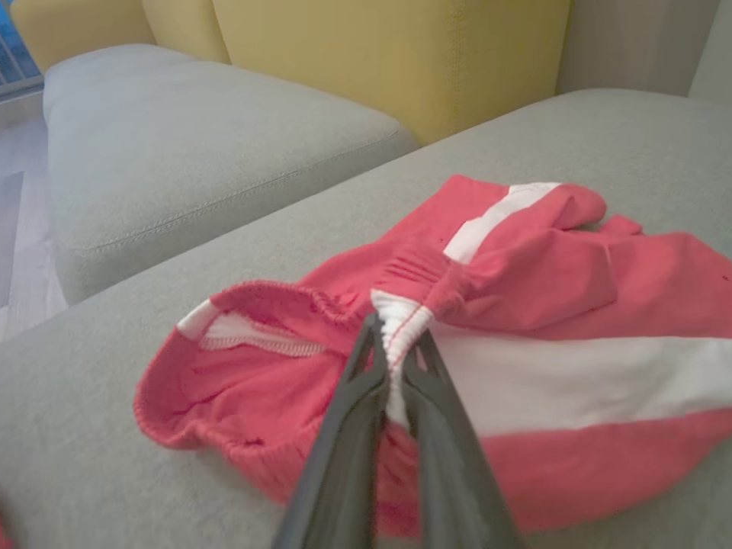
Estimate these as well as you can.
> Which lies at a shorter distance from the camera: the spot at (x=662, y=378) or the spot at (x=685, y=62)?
the spot at (x=662, y=378)
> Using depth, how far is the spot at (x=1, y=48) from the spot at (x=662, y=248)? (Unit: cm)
358.0 cm
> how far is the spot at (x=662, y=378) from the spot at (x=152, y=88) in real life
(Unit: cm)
112.2 cm
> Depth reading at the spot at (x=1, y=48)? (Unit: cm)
233.6 cm
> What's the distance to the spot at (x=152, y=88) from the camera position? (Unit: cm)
91.8 cm
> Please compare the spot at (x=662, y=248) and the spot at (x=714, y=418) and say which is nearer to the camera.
the spot at (x=714, y=418)
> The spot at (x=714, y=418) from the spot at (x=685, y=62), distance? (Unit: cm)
72.8 cm
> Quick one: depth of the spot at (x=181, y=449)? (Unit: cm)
18.6 cm
